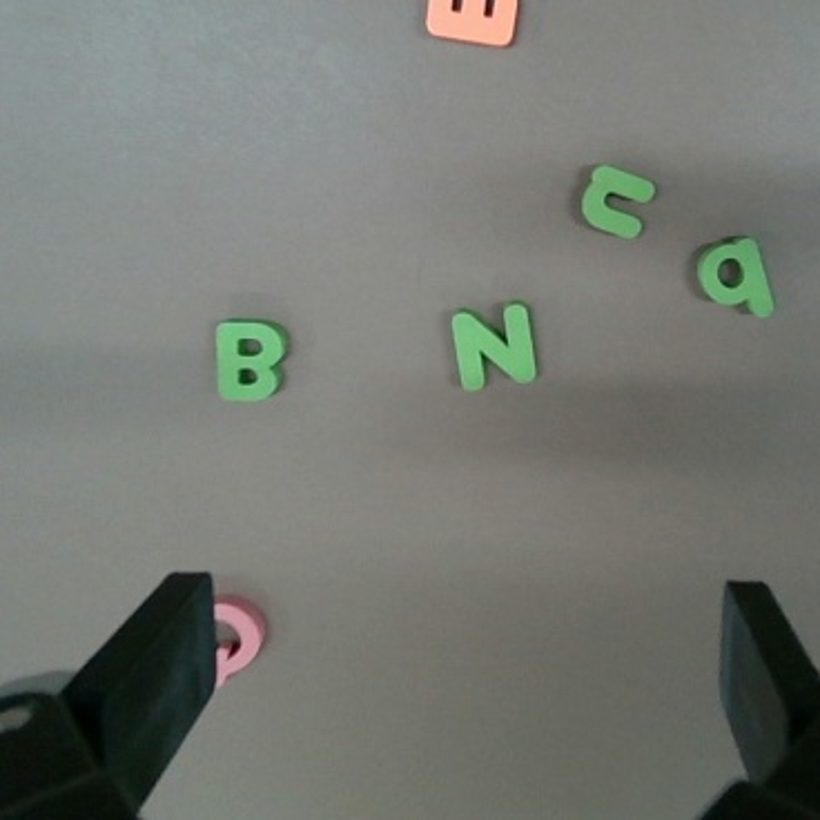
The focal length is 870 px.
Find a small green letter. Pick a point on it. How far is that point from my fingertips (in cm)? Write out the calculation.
Where the fingertips would meet: at (469, 621), depth ≈ 16.4 cm
Small green letter: at (252, 350), depth ≈ 34.0 cm
Forward = object depth − fingertip depth = 34.0 − 16.4 = 17.6 cm
Right of the fingertips ≈ -9.6 cm
Down from the fingertips ≈ -4.0 cm
Total distance = √(forward² + right² + down²) = √(17.6² + (-9.6)² + (-4.0)²) = 20.4 cm
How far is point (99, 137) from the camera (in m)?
0.32
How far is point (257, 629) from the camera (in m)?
0.36
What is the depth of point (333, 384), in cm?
34.4
